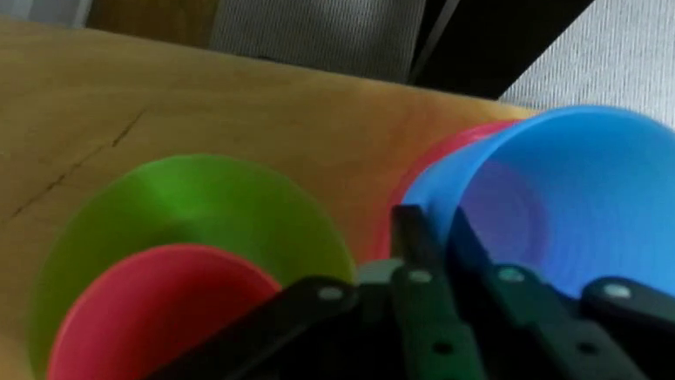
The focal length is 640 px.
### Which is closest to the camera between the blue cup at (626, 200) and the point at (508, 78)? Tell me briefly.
Going with the blue cup at (626, 200).

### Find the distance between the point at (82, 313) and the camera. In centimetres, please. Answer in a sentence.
I'd say 18.6 cm.

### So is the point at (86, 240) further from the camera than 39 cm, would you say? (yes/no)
no

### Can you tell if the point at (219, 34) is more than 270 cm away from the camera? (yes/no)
no

